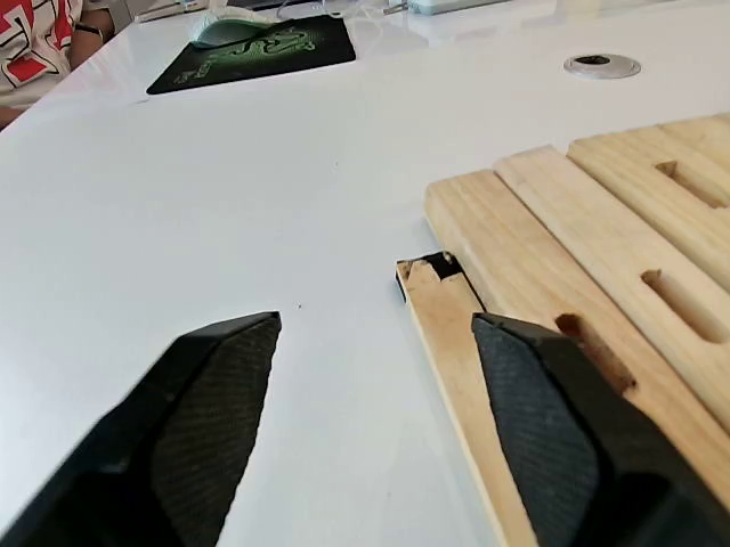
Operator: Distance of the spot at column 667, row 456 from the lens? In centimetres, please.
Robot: That's 4.6 cm.
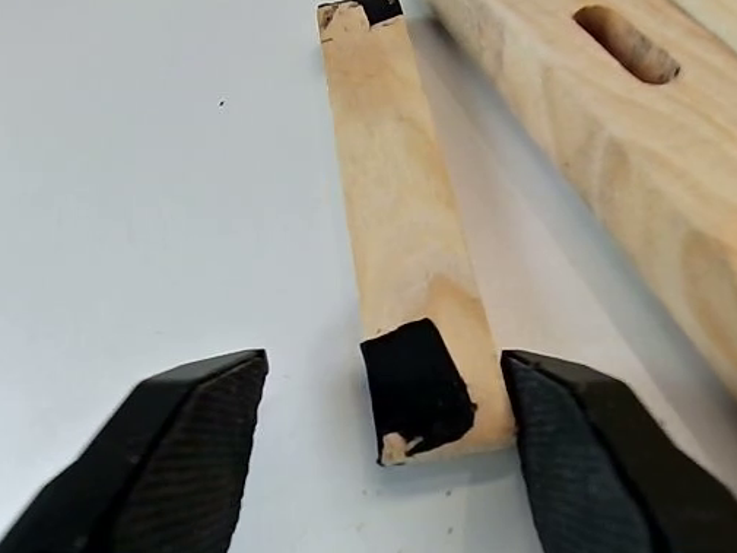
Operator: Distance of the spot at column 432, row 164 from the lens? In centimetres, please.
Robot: That's 10.4 cm.
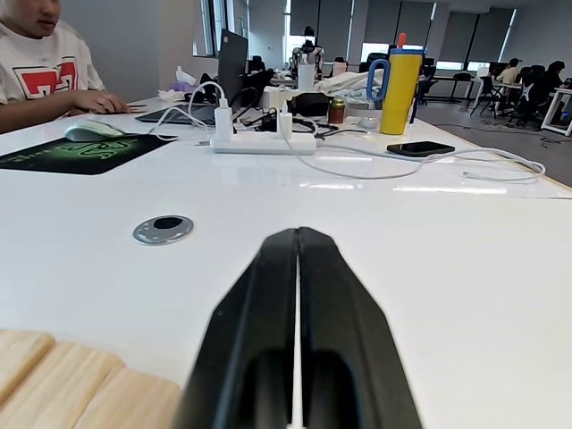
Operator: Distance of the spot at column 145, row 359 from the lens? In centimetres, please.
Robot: That's 15.8 cm.
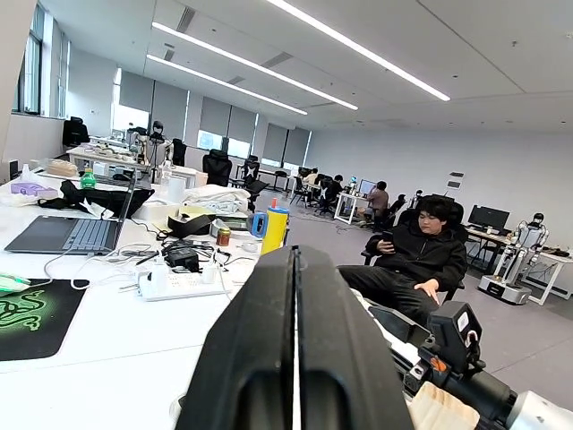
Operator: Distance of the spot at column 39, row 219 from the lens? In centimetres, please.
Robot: That's 92.2 cm.
